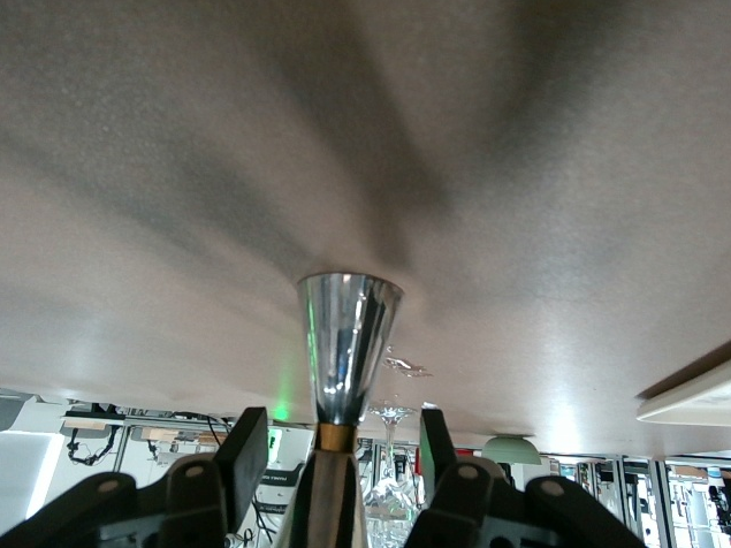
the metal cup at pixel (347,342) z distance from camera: 15.5 centimetres
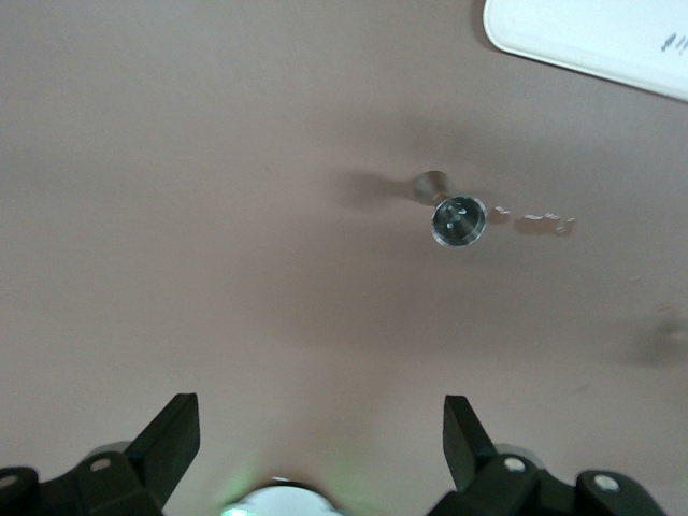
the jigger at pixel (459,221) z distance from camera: 36.3 centimetres
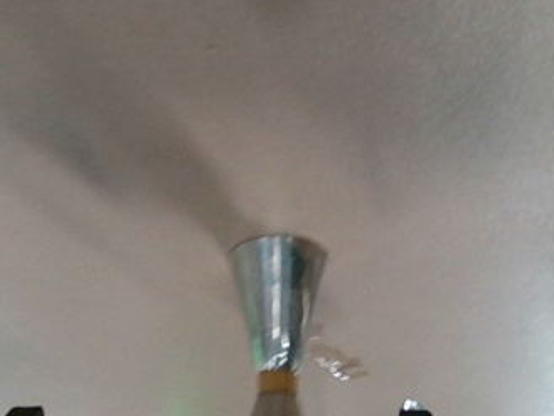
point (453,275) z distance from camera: 28.1 centimetres
